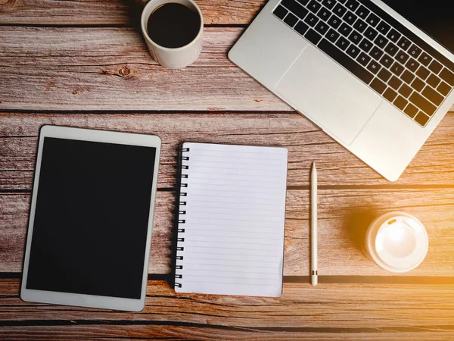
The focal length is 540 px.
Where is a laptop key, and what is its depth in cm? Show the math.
Location: (345, 61)
Endpoints: (320, 42), (371, 79)
Apparent size = sqrt((371 - 320)**2 + (79 - 42)**2) = 63 px
Real size ~ 9.1 cm
Distance from the camera = focal length * real size / apparent size = 540 * 9.1 / 63 = 78.0 cm
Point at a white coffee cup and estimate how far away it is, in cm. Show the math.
Location: (396, 242)
Endpoints: (365, 235), (427, 248)
Apparent size = sqrt((427 - 365)**2 + (248 - 235)**2) = 63 px
Real size ~ 8.7 cm
Distance from the camera = focal length * real size / apparent size = 540 * 8.7 / 63 = 74.6 cm
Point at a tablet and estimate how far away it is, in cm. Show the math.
Location: (91, 218)
Endpoints: (79, 305), (102, 132)
Apparent size = sqrt((102 - 79)**2 + (305 - 132)**2) = 175 px
Real size ~ 24.6 cm
Distance from the camera = focal length * real size / apparent size = 540 * 24.6 / 175 = 75.9 cm
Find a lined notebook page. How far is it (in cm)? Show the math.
Location: (231, 220)
Endpoints: (227, 293), (236, 146)
Apparent size = sqrt((236 - 227)**2 + (293 - 146)**2) = 147 px
Real size ~ 20.9 cm
Distance from the camera = focal length * real size / apparent size = 540 * 20.9 / 147 = 76.8 cm
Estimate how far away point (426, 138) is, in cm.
76.4
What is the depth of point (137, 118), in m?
0.784
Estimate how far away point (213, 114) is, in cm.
78.7
